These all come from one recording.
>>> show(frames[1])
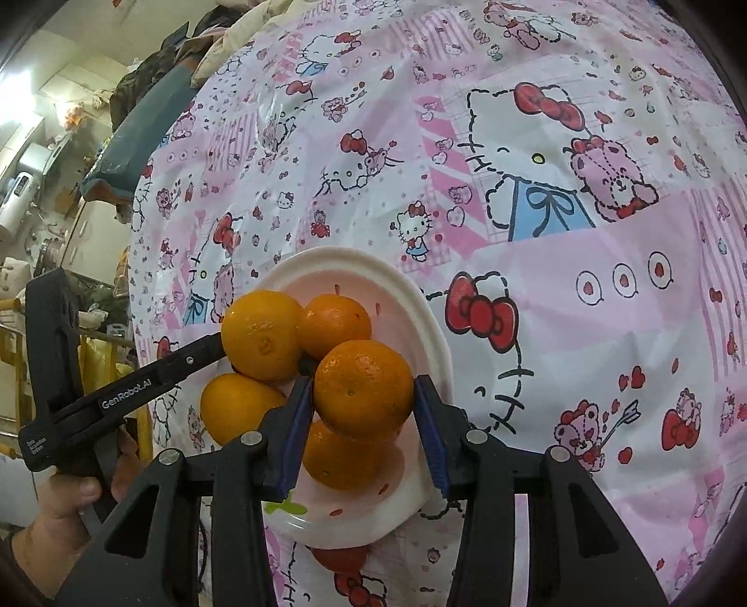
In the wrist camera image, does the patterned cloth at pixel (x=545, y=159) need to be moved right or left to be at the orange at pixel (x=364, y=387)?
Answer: left
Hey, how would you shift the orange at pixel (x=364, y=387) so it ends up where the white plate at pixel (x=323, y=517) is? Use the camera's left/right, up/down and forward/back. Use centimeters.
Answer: left: 2.6 cm, down: 10.4 cm and forward: 4.6 cm
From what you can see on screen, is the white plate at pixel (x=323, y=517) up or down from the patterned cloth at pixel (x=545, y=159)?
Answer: down
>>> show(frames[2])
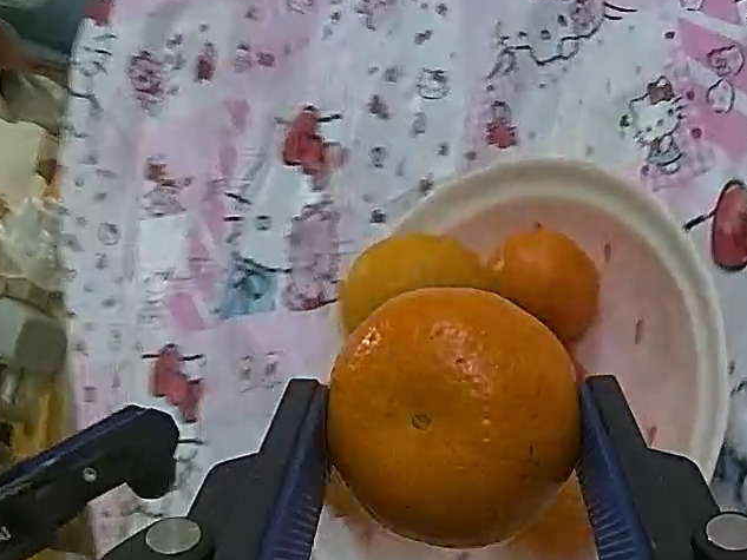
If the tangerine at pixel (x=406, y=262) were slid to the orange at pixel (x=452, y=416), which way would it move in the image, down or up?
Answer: down
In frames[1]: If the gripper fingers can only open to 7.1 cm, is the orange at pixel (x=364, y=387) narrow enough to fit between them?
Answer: yes
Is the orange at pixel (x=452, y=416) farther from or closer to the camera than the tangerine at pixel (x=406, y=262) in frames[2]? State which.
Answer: closer
